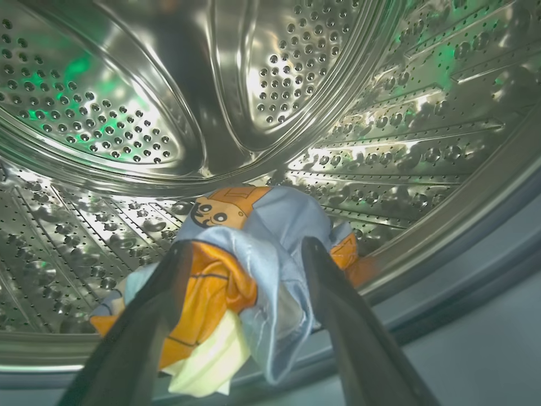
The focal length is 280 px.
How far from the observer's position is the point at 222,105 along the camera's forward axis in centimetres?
32.7

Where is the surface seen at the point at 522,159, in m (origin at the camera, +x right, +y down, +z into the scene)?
(0.103, -0.018, 0.116)

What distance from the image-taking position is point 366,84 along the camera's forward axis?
0.327m

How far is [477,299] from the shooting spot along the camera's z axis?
4.59 inches

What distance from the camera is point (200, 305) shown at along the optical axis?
0.372ft

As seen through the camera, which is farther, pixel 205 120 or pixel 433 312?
pixel 205 120

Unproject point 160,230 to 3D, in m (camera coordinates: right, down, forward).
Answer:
(-0.133, 0.034, 0.331)

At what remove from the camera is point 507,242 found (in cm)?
11.4

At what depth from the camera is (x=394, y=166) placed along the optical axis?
11.12 inches

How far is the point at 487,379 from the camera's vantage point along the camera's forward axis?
102 mm

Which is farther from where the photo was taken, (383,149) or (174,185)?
(174,185)

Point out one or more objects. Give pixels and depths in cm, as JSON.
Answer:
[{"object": "steel drum", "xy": [119, 113], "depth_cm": 31.9}]

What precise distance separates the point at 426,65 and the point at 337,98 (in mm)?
106

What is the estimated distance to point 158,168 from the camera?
0.372 m

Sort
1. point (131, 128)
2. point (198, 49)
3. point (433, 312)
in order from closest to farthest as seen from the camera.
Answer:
point (433, 312), point (198, 49), point (131, 128)

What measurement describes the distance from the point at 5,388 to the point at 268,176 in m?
0.318

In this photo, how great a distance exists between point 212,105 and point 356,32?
0.182 m

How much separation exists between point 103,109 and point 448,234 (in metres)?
0.354
